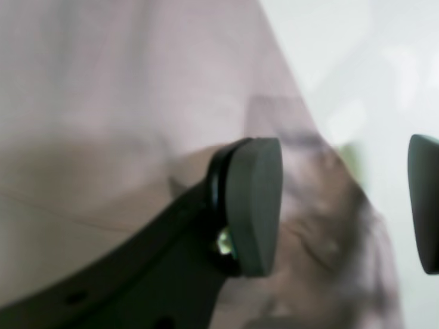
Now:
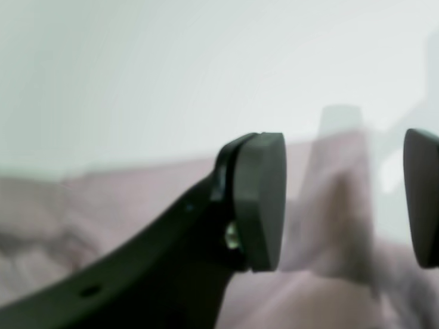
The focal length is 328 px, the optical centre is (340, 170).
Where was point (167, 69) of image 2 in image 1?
out of view
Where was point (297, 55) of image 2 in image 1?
hidden
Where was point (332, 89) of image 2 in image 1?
hidden
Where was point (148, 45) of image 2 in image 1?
out of view
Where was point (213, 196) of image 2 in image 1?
on the gripper
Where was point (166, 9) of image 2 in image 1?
out of view
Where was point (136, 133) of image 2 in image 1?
out of view
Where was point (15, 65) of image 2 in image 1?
out of view
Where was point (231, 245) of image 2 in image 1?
on the gripper
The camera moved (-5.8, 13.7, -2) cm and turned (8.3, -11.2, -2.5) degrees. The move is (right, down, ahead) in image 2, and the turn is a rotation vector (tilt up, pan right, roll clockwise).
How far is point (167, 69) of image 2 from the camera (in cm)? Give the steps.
Match in image 1: out of view, so can't triangulate
Depth ≈ 18.2 cm
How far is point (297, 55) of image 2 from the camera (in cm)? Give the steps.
Match in image 1: hidden, so can't triangulate
Depth ≈ 17.7 cm
